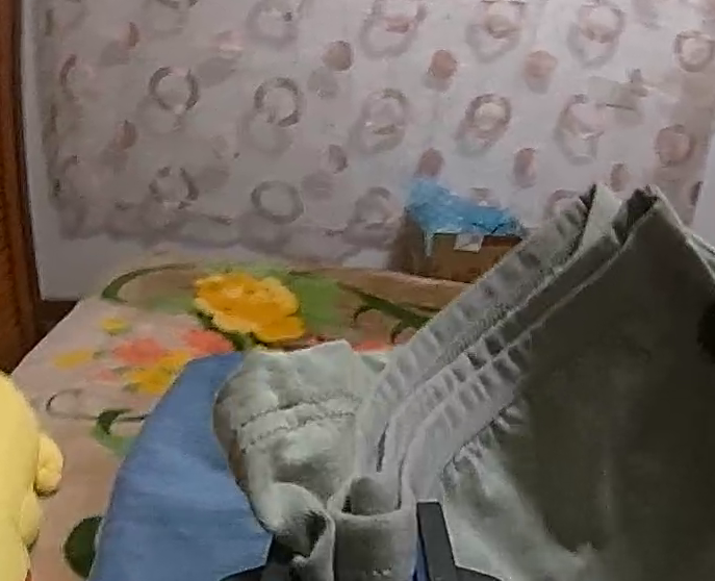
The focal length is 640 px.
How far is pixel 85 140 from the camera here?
182.3cm

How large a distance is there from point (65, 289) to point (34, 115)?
1.972 ft

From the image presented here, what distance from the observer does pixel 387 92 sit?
5.844 ft

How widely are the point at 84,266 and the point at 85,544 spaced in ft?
5.345

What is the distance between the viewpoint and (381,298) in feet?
4.094

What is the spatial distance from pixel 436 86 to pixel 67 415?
1408 mm

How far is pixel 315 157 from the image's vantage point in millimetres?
1856

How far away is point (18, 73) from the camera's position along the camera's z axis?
0.889 metres

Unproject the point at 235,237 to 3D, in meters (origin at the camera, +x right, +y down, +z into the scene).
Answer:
(-0.372, -0.165, 1.948)

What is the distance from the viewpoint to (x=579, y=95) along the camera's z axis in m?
1.764

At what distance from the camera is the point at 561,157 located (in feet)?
6.038

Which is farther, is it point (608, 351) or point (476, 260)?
point (476, 260)

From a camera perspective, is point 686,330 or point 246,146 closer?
point 686,330

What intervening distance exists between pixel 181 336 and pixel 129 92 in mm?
1090

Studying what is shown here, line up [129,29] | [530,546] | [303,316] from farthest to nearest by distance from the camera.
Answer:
[129,29]
[303,316]
[530,546]

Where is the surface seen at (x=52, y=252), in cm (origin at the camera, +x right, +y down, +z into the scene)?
(-101.0, -14.7, 197.0)

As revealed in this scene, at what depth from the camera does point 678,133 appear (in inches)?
70.43

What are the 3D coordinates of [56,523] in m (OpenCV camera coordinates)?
(-0.296, 0.220, 0.548)

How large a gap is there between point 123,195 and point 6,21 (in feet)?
3.604

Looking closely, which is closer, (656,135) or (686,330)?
(686,330)

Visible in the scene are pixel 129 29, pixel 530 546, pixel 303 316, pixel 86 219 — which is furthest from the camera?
pixel 86 219

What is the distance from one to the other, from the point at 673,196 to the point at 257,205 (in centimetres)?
130.3

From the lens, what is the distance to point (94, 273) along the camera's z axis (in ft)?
6.566
